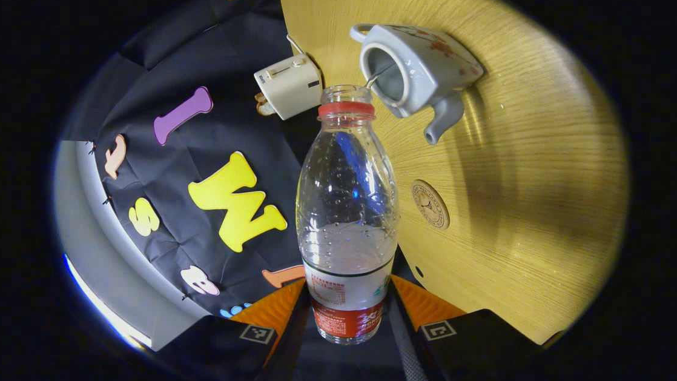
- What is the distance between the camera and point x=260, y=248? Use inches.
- Around 27 in.
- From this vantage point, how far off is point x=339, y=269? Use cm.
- Close to 9 cm.
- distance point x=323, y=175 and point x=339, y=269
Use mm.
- 51 mm
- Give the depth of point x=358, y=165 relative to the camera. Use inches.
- Depth: 3 in.
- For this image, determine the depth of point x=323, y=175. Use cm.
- Roughly 8 cm.
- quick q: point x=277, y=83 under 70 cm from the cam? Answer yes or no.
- yes
